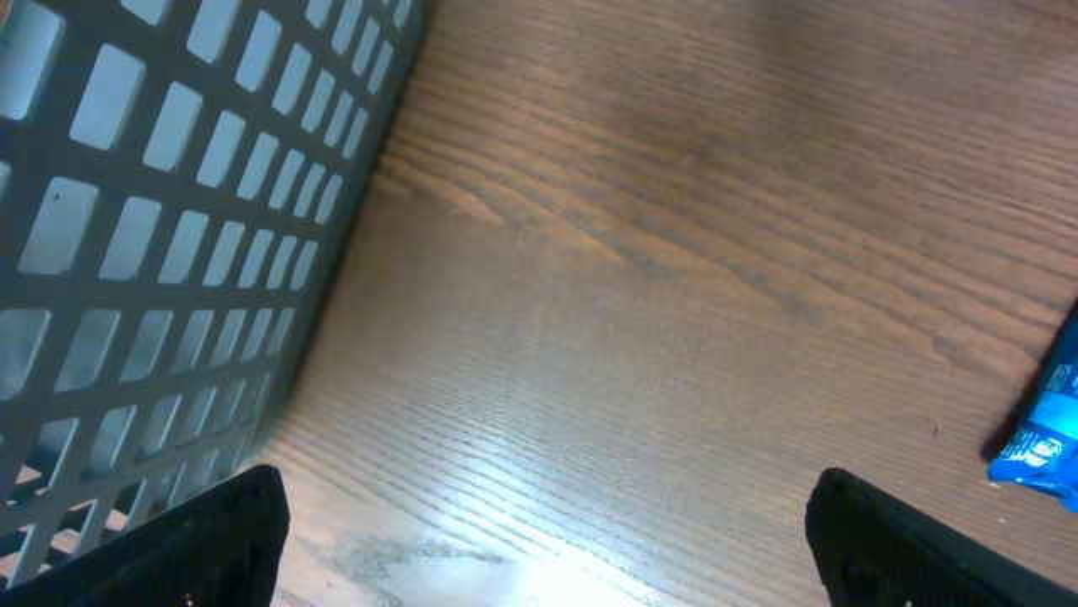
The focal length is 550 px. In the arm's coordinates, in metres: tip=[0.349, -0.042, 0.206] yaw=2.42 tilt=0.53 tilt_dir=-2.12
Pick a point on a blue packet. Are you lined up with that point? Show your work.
Blue packet: at (1035, 462)
Where the gripper would land: (579, 389)
Offset right in the image ≈ 0.224 m
Offset up in the image ≈ -0.031 m
Image right, in the arm's axes = (cos(yaw), sin(yaw)) = (cos(2.42), sin(2.42)) = (-0.751, 0.661)
Image up, in the arm's axes = (-sin(yaw), cos(yaw)) = (-0.661, -0.751)
Move = offset right × image right + offset up × image up = 0.224 × (-0.751, 0.661) + (-0.031) × (-0.661, -0.751) = (-0.148, 0.171) m
Target = tip + move = (0.349, -0.042) + (-0.148, 0.171) = (0.201, 0.129) m
Length of the move = √((-0.148)² + 0.171²) = 0.226 m
Lined up (within 0.02 m)? 0.226 ≥ 0.02, so no
